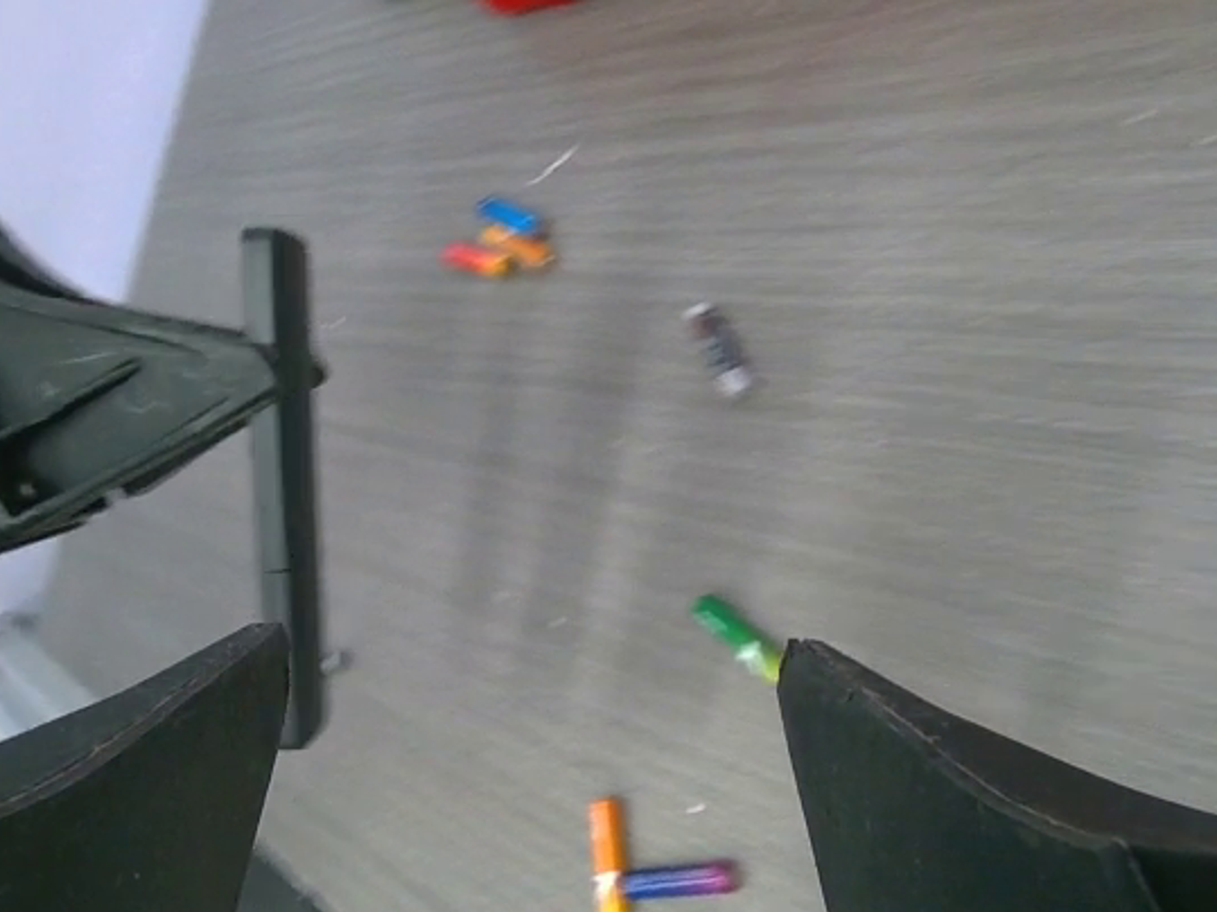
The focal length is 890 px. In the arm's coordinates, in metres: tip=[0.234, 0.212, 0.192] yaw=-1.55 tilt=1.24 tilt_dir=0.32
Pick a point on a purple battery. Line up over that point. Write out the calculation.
Purple battery: pixel (716, 879)
Going straight down, the gripper lands at: (901, 704)
Error right in the image ≈ -0.064 m
Error up in the image ≈ -0.057 m
Image right, in the arm's axes = (cos(yaw), sin(yaw)) = (cos(-1.55), sin(-1.55)) = (0.021, -1.000)
Image up, in the arm's axes = (-sin(yaw), cos(yaw)) = (1.000, 0.021)
Move = error right · image right + error up · image up = -0.064 · (0.021, -1.000) + (-0.057) · (1.000, 0.021) = (-0.058, 0.063) m
Target = tip + move = (0.234, 0.212) + (-0.058, 0.063) = (0.176, 0.275) m
Length of the move = √((-0.058)² + 0.063²) = 0.086 m
Lined up before the move (within 0.02 m)? 0.086 ≥ 0.02, so no
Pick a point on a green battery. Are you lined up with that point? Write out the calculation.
Green battery: pixel (757, 653)
Going straight down, the gripper lands at: (901, 704)
Error right in the image ≈ -0.044 m
Error up in the image ≈ 0.018 m
Image right, in the arm's axes = (cos(yaw), sin(yaw)) = (cos(-1.55), sin(-1.55)) = (0.021, -1.000)
Image up, in the arm's axes = (-sin(yaw), cos(yaw)) = (1.000, 0.021)
Move = error right · image right + error up · image up = -0.044 · (0.021, -1.000) + 0.018 · (1.000, 0.021) = (0.017, 0.044) m
Target = tip + move = (0.234, 0.212) + (0.017, 0.044) = (0.251, 0.256) m
Length of the move = √(0.017² + 0.044²) = 0.047 m
Lined up (within 0.02 m)? 0.047 ≥ 0.02, so no
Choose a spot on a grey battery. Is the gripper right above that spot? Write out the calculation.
Grey battery: pixel (732, 373)
Going straight down, the gripper lands at: (901, 704)
Error right in the image ≈ -0.045 m
Error up in the image ≈ 0.120 m
Image right, in the arm's axes = (cos(yaw), sin(yaw)) = (cos(-1.55), sin(-1.55)) = (0.021, -1.000)
Image up, in the arm's axes = (-sin(yaw), cos(yaw)) = (1.000, 0.021)
Move = error right · image right + error up · image up = -0.045 · (0.021, -1.000) + 0.120 · (1.000, 0.021) = (0.119, 0.048) m
Target = tip + move = (0.234, 0.212) + (0.119, 0.048) = (0.353, 0.260) m
Length of the move = √(0.119² + 0.048²) = 0.128 m
Lined up (within 0.02 m)? 0.128 ≥ 0.02, so no
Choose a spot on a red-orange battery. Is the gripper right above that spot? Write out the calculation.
Red-orange battery: pixel (470, 258)
Going straight down, the gripper lands at: (901, 704)
Error right in the image ≈ -0.175 m
Error up in the image ≈ 0.216 m
Image right, in the arm's axes = (cos(yaw), sin(yaw)) = (cos(-1.55), sin(-1.55)) = (0.021, -1.000)
Image up, in the arm's axes = (-sin(yaw), cos(yaw)) = (1.000, 0.021)
Move = error right · image right + error up · image up = -0.175 · (0.021, -1.000) + 0.216 · (1.000, 0.021) = (0.212, 0.180) m
Target = tip + move = (0.234, 0.212) + (0.212, 0.180) = (0.446, 0.392) m
Length of the move = √(0.212² + 0.180²) = 0.278 m
Lined up (within 0.02 m)? 0.278 ≥ 0.02, so no
